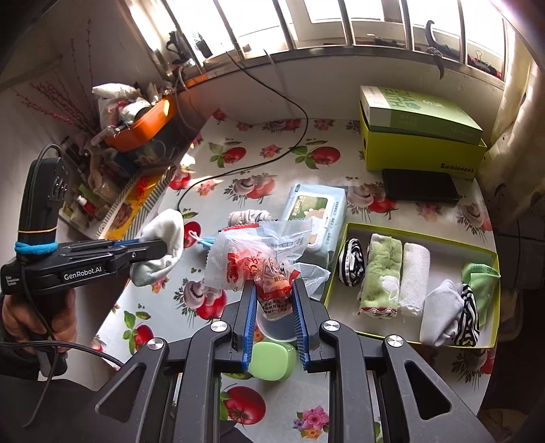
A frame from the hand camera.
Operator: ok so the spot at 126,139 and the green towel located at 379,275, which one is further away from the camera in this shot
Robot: The spot at 126,139.
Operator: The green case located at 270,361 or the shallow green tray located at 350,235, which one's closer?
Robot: The green case.
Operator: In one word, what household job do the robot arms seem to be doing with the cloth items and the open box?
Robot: Sorting
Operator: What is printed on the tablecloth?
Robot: Red fruit and flowers
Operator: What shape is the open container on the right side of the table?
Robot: Rectangular
